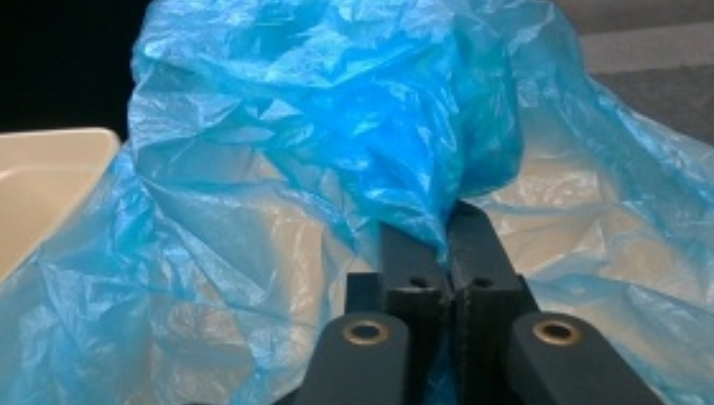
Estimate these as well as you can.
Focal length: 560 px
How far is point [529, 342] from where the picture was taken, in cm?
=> 6.9cm.
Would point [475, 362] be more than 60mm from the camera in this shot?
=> Yes.
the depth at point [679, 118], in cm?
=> 127.1cm.
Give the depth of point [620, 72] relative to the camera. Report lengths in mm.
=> 1459mm.
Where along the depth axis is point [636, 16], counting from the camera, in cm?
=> 159.7cm.
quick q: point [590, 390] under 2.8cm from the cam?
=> No.
